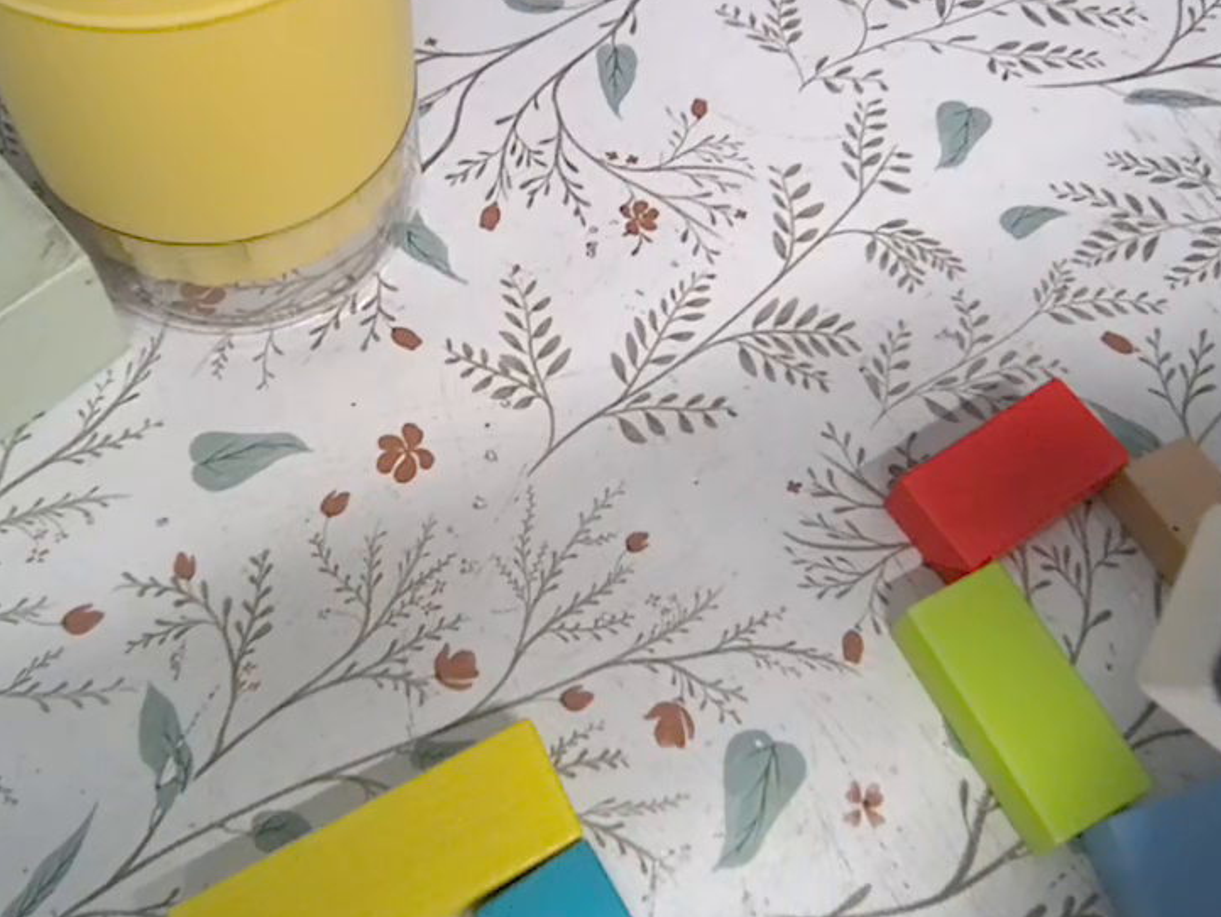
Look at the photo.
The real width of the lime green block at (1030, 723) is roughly 1.3 inches.
